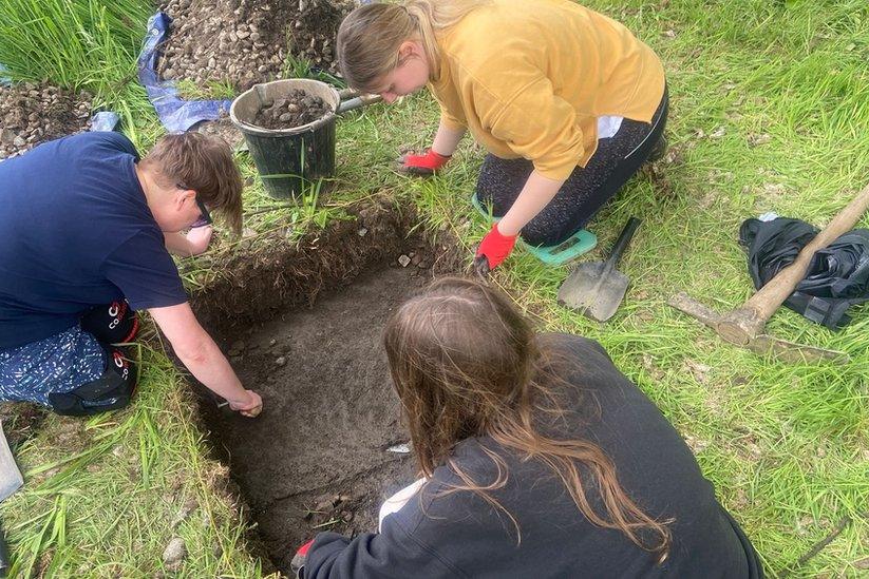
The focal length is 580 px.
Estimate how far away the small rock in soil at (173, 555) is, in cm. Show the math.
Edge pixels: (182, 538), (167, 567)
Actual span ≈ 10.3 cm
Span in pixels = √((182 - 167)² + (567 - 538)²) = 33 px
Distance from the camera = focal length × actual span / span in pixels = 580 × 10.3 / 33 = 181.0 cm
